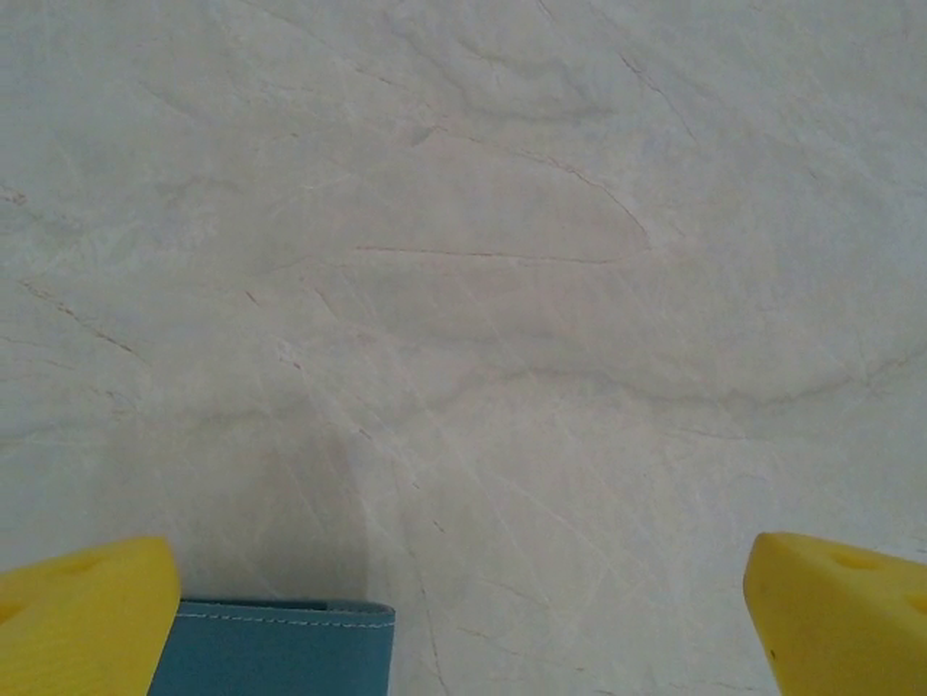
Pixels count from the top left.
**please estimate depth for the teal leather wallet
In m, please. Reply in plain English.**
It's 0.150 m away.

